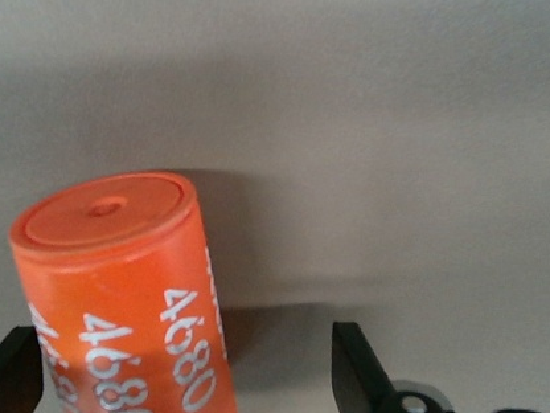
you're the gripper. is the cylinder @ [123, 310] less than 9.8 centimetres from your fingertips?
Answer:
Yes
